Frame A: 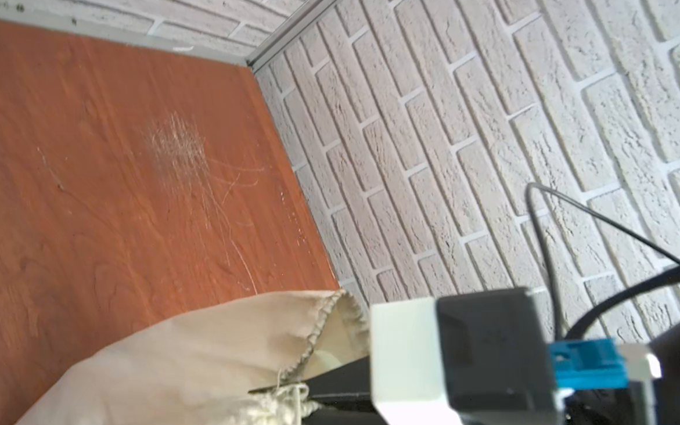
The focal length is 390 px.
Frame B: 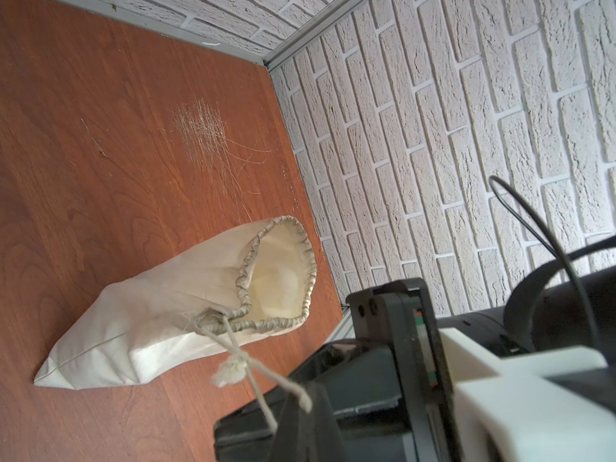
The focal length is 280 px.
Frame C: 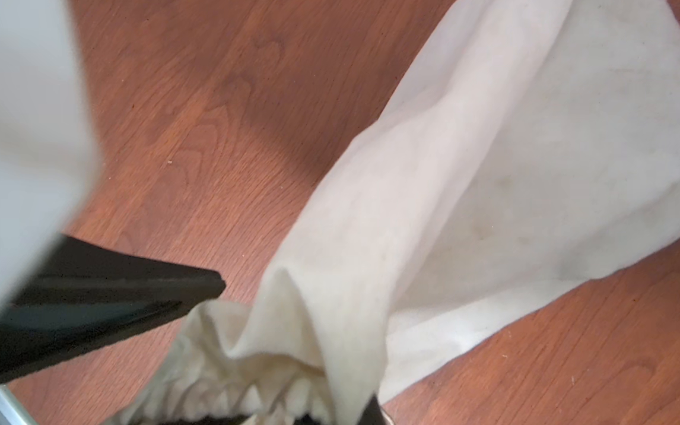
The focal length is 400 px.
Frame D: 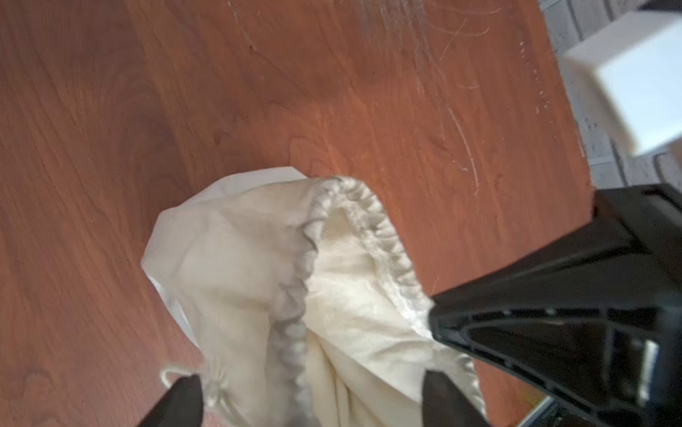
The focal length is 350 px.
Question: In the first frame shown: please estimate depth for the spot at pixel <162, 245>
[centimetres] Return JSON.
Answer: {"result_cm": 48.9}

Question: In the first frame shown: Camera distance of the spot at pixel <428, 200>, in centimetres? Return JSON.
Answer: {"result_cm": 76.6}

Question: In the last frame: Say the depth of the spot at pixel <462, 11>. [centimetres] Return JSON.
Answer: {"result_cm": 48.7}

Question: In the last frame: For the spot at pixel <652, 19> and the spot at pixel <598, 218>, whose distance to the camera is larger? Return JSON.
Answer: {"result": "spot at pixel <598, 218>"}

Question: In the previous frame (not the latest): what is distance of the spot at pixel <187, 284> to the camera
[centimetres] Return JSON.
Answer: {"result_cm": 12.4}

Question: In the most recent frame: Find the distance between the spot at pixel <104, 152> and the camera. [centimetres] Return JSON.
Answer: {"result_cm": 27.9}

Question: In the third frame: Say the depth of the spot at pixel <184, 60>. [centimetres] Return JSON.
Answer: {"result_cm": 28.5}

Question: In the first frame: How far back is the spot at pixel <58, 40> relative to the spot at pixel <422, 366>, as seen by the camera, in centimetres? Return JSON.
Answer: {"result_cm": 35.2}

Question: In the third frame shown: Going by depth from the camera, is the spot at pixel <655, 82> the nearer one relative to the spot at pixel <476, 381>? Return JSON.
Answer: {"result": true}

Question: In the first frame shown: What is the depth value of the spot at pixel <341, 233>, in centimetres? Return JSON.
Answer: {"result_cm": 85.6}

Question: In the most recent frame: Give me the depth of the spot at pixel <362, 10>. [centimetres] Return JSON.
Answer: {"result_cm": 41.1}

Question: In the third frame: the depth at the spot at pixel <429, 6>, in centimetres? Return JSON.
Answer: {"result_cm": 25.9}

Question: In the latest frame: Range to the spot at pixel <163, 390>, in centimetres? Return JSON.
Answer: {"result_cm": 29.4}

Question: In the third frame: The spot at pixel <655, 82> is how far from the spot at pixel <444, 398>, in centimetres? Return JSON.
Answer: {"result_cm": 19.5}

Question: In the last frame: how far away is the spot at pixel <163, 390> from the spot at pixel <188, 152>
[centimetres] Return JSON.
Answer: {"result_cm": 19.0}

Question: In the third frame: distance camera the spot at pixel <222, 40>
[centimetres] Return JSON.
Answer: {"result_cm": 28.0}

